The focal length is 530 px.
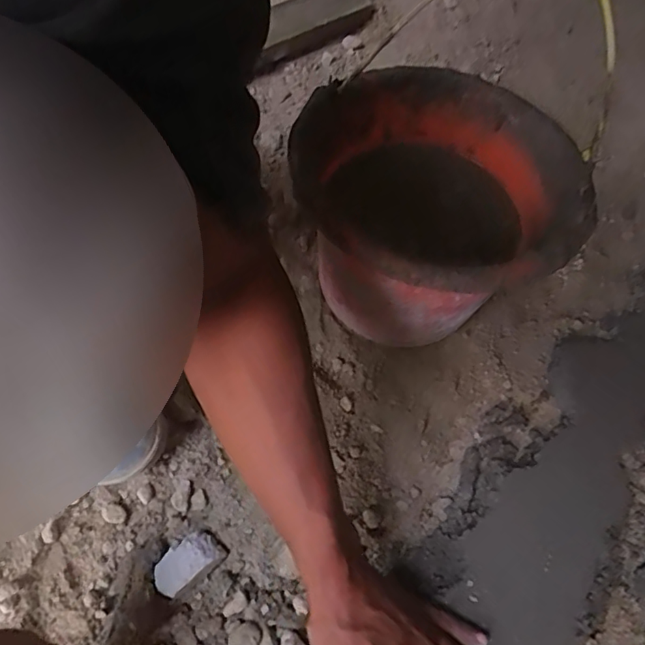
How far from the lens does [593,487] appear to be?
514 millimetres

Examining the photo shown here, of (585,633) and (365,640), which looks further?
(585,633)

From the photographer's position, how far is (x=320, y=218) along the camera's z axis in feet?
1.398

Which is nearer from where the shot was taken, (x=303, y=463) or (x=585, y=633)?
(x=303, y=463)

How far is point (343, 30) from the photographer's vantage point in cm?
93.4

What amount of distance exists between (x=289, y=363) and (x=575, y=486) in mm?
335

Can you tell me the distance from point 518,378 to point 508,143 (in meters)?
0.259

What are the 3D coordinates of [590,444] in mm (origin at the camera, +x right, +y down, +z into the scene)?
(270, 123, 537)

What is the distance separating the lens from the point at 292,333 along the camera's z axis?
34.5cm

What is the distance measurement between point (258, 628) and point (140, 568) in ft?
0.356

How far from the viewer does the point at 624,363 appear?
0.606 m

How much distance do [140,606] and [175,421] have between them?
0.558 feet

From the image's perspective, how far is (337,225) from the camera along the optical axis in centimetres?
41.8

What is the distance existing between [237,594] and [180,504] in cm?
9.1

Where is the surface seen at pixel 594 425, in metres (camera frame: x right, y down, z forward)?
(0.280, 0.106, 0.548)

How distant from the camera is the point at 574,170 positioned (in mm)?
487

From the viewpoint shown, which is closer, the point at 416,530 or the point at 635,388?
the point at 416,530

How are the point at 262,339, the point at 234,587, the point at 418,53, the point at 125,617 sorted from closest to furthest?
the point at 262,339 < the point at 125,617 < the point at 234,587 < the point at 418,53

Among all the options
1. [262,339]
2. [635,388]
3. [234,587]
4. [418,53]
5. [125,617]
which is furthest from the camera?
[418,53]

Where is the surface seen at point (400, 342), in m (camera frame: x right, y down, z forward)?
(0.084, 0.022, 0.574)

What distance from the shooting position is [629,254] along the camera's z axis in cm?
72.5

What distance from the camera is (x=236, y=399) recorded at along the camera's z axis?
1.153ft

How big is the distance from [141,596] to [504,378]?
41.0 cm
